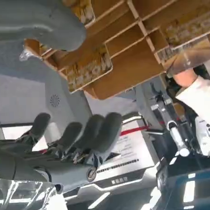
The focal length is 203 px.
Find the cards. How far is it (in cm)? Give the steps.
Position in the image: (86, 71)
Opposite edges: (67, 80), (109, 55)
Span in the image = sqrt((109 - 67)^2 + (80 - 55)^2) = 49 px
Real span ≈ 5.4 cm
Depth = focal length * real span / span in the image = 203 * 5.4 / 49 = 22.4 cm
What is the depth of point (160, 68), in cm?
26.1
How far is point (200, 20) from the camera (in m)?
0.19
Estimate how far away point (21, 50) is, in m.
1.72
